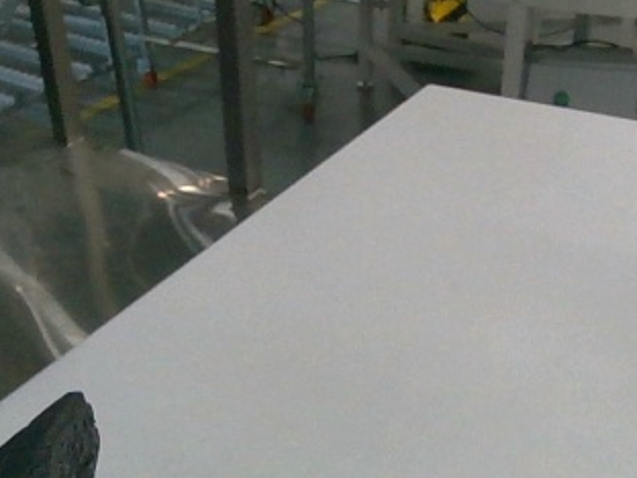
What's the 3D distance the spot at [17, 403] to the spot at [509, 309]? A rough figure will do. Straight-line distance, the spot at [17, 403] to the spot at [509, 309]: 32 centimetres.
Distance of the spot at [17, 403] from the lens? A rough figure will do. Looking through the camera, the spot at [17, 403] is about 50 centimetres away.
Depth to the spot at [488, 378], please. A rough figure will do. The distance between the lens and the spot at [488, 378] is 51 centimetres.
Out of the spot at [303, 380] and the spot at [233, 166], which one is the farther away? Seen from the camera, of the spot at [303, 380] and the spot at [233, 166] the further one is the spot at [233, 166].
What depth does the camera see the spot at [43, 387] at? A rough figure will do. The depth of the spot at [43, 387] is 51 centimetres.
